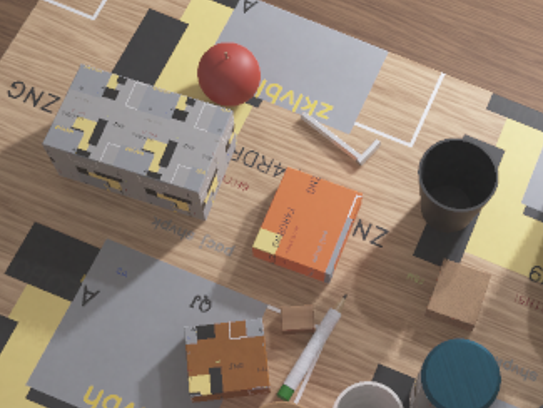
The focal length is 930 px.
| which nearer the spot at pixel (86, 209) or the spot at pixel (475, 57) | the spot at pixel (86, 209) |
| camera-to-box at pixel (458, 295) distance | 93.8 cm |
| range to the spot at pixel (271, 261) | 98.1 cm |
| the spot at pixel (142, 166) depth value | 95.8 cm |
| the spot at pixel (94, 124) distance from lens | 97.9 cm |
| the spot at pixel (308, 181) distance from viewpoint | 99.3 cm |
